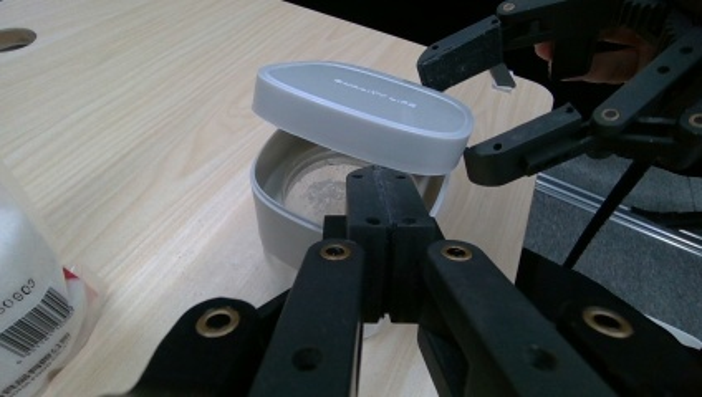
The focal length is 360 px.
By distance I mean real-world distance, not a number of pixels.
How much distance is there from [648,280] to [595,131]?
3.727 ft

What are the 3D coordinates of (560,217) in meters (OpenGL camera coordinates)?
(0.633, -0.057, -1.081)

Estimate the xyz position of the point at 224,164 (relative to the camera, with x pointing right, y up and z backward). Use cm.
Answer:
(-9.8, 2.6, -27.8)

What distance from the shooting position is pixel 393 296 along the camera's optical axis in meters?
0.084

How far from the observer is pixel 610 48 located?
0.186 metres

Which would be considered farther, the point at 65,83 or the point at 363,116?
the point at 65,83

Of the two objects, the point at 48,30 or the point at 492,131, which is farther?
the point at 48,30

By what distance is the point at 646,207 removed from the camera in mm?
1134

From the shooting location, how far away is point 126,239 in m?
0.229

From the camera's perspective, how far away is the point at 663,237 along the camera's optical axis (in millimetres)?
1066

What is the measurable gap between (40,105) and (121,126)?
77mm

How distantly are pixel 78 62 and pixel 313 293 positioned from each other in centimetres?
40.7

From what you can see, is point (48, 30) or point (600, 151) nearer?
point (600, 151)

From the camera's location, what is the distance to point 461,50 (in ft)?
0.538

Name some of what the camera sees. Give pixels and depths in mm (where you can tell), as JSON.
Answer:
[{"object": "container", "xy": [282, 219]}, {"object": "pouch", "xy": [32, 305], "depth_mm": 144}]

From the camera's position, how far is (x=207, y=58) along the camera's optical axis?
1.205 ft

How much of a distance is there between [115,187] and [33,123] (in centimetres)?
10.7

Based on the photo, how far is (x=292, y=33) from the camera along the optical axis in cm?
41.6
